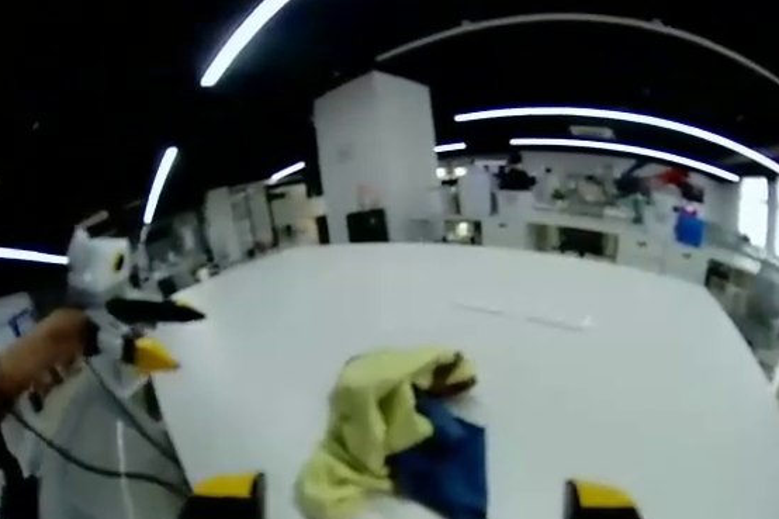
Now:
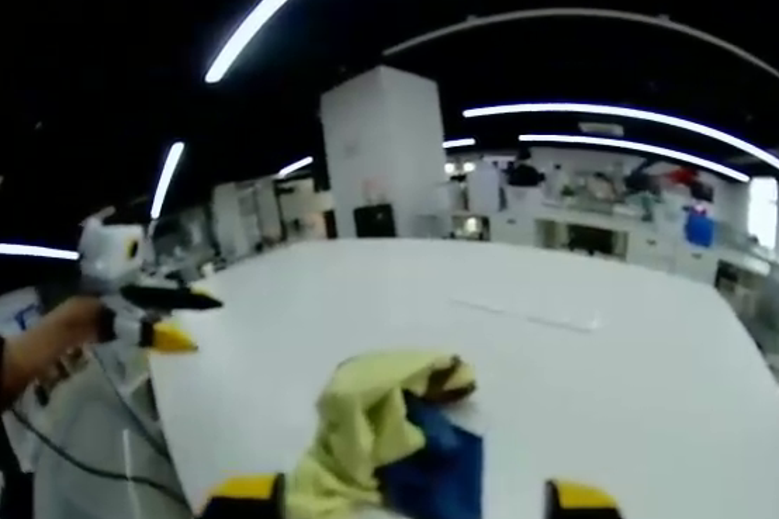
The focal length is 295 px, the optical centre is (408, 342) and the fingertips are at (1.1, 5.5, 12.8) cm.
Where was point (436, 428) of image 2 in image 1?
[441, 419]
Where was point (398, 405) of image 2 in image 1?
[407, 397]
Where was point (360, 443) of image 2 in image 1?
[374, 432]
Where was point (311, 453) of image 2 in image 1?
[323, 445]
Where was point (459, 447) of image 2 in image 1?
[464, 437]
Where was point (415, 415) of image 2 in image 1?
[422, 407]
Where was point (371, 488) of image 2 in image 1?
[383, 476]
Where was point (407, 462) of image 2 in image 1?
[416, 450]
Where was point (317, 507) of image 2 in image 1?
[330, 495]
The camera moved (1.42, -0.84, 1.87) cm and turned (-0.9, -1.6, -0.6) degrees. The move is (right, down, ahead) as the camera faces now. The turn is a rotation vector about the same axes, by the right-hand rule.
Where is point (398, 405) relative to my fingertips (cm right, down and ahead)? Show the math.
In image 1: (407, 397)
Lens distortion: small
Corrected for the turn = (407, 397) rotated by (0.9, 1.6, 0.6) degrees = (415, 392)
Shift in x = 415 − 398 = 17 px
Pixels from centre = 415 − 408 = 7 px
Depth = (focal length × move right − pixels from centre × move ahead) ÷ shift = (295 × 1.42 − 7 × 1.87) ÷ 17 = (418.9 − 13.09) ÷ 17 = 405.81 ÷ 17 = 23.9 cm
Right of the camera = (x − centre x) × depth ÷ focal length = (398 − 408) × 23.9 ÷ 295 = -0.8 cm
Down from the camera = (y − centre y) × depth ÷ focal length = (405 − 342) × 23.9 ÷ 295 = 5.1 cm
From the fingertips = (right, down, depth) − fingertips = (-0.8, 5.1, 23.9) − (1.1, 5.5, 12.8) = (-1.9, -0.4, 11.1) cm
Between the fingers? no
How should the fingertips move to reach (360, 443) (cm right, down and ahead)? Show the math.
In image 1: (374, 432)
Lens distortion: small
Corrected for the turn = (374, 432) rotated by (0.9, 1.6, 0.6) degrees = (382, 426)
Shift in x = 382 − 360 = 22 px
Pixels from centre = 382 − 408 = -26 px
Depth = (focal length × move right − pixels from centre × move ahead) ÷ shift = (295 × 1.42 − (-26) × 1.87) ÷ 22 = (418.9 − (-48.62)) ÷ 22 = 467.52 ÷ 22 = 21.3 cm
Right of the camera ≈ -3.6 cm
Down from the camera ≈ 7.7 cm
From the fingertips = (right, down, depth) − fingertips = (-3.6, 7.7, 21.3) − (1.1, 5.5, 12.8) = (-4.7, 2.2, 8.5) cm
Between the fingers? no
